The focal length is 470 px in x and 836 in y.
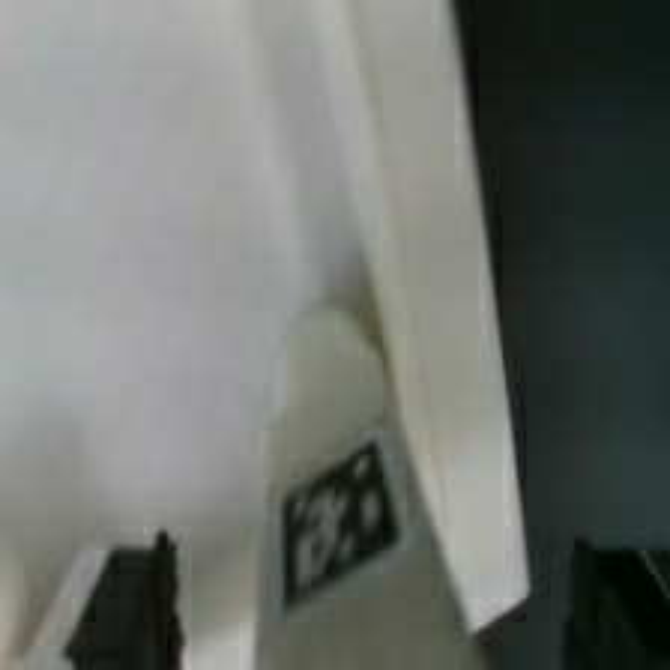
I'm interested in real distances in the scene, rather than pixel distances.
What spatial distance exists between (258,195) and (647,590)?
10.4cm

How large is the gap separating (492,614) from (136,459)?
0.111 metres

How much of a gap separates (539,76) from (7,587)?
0.181m

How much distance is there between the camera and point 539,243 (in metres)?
0.152

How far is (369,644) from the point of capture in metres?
0.068

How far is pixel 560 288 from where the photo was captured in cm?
15.6

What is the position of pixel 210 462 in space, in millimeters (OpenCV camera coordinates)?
(-40, 23, 148)

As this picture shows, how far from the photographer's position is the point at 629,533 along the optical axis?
178 mm

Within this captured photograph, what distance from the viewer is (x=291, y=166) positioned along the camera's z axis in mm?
135

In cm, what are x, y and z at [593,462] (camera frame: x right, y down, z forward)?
(9.1, 2.7, 17.0)

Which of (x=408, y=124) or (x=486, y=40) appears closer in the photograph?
(x=408, y=124)

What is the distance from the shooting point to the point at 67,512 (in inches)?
5.71

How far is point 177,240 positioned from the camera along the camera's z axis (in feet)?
0.443

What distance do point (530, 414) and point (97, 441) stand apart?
0.140 metres

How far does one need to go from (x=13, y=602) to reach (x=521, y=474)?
166 millimetres

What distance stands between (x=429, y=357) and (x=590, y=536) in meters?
0.095

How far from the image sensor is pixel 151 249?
13.4 centimetres

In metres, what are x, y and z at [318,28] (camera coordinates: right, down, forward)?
(-0.006, -0.046, 0.130)

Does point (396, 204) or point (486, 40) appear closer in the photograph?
point (396, 204)

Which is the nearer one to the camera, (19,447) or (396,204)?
(396,204)

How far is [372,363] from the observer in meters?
0.122
